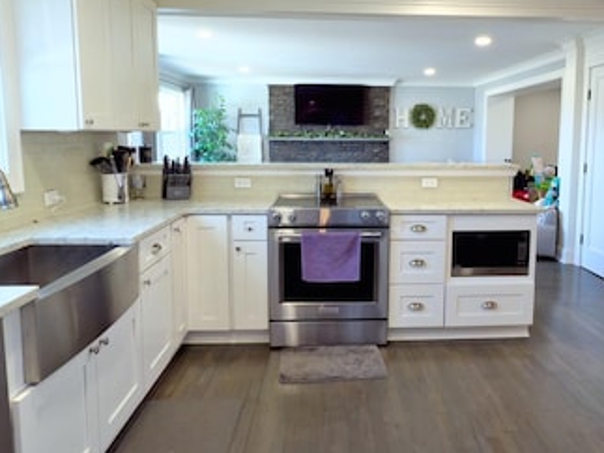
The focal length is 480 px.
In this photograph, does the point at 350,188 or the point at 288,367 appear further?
the point at 350,188

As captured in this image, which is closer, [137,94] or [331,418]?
[331,418]

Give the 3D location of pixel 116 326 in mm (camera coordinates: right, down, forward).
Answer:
(-764, 409, 2168)

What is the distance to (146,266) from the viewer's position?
8.12 feet

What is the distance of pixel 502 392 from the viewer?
8.44 feet

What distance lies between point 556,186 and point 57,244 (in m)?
5.30

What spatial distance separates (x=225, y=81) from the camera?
900 centimetres

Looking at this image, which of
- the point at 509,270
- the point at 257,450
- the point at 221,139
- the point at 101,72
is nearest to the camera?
the point at 257,450

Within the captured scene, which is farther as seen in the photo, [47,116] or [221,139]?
[221,139]

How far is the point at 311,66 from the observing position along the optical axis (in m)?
7.44

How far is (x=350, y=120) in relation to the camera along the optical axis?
886 cm

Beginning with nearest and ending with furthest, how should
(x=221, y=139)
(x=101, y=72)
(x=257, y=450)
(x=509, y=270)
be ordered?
(x=257, y=450) → (x=101, y=72) → (x=509, y=270) → (x=221, y=139)

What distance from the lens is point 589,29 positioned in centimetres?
419

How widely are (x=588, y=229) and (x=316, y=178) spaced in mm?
3046

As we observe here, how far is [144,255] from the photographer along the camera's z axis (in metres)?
2.45

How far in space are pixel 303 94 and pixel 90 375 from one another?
24.4ft

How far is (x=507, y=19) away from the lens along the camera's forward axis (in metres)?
3.38

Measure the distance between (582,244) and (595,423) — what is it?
3.03 m

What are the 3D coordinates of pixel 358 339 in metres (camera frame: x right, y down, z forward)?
(0.39, 0.72, 3.17)

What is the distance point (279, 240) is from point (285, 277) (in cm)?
26

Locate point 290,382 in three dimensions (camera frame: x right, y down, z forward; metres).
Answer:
(-0.04, 0.86, 2.77)

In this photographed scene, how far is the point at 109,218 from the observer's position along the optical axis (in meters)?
2.79

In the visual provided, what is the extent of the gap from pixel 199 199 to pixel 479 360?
7.15 feet
